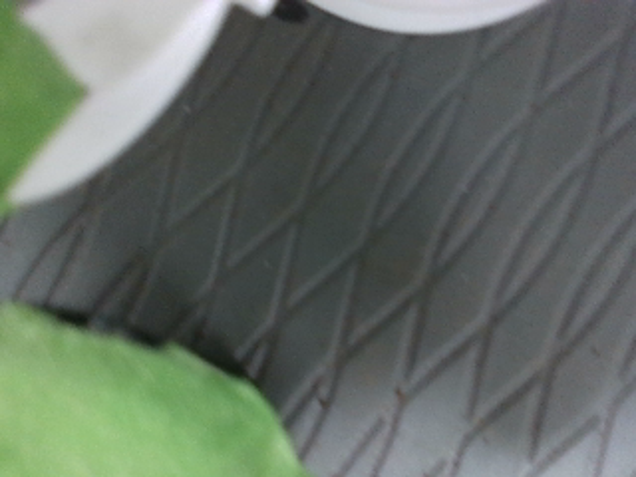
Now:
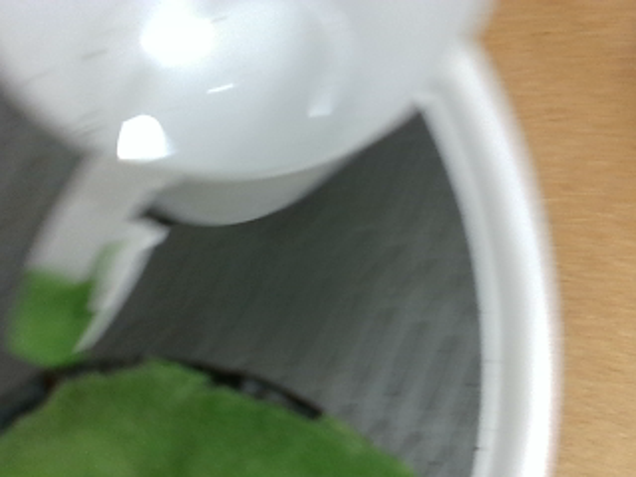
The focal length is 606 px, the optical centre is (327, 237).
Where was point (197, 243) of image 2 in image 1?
[354, 65]
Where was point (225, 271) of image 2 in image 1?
[395, 126]
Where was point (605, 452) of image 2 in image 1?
out of view
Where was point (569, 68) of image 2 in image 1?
out of view
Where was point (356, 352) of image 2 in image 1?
[613, 320]
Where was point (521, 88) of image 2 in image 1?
out of view
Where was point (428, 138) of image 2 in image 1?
out of view
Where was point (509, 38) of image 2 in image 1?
out of view
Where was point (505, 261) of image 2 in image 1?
out of view
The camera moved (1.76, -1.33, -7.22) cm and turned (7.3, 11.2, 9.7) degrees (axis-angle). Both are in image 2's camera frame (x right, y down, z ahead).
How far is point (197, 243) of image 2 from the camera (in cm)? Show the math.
In image 1: (354, 65)
Lens distortion: small
Without the rotation = (354, 65) rotated by (-7.3, -11.2, -9.7) degrees = (213, 152)
Shift in y = 152 - 243 = -91 px
Pixels from centre = 152 - 237 = -85 px
Depth = (focal length · move down - pixels from centre · move ahead) / shift = (606 · (-1.33) - (-85) · (-7.22)) / (-91) = (-805.98 - 613.7) / (-91) = -1419.68 / (-91) = 15.6 cm
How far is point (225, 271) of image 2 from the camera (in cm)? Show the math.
In image 1: (395, 126)
Lens distortion: small
Without the rotation = (395, 126) rotated by (-7.3, -11.2, -9.7) degrees = (264, 205)
Shift in y = 205 - 271 = -66 px
Pixels from centre = 205 - 237 = -32 px
Depth = (focal length · move down - pixels from centre · move ahead) / shift = (606 · (-1.33) - (-32) · (-7.22)) / (-66) = (-805.98 - 231.04) / (-66) = -1037.02 / (-66) = 15.7 cm
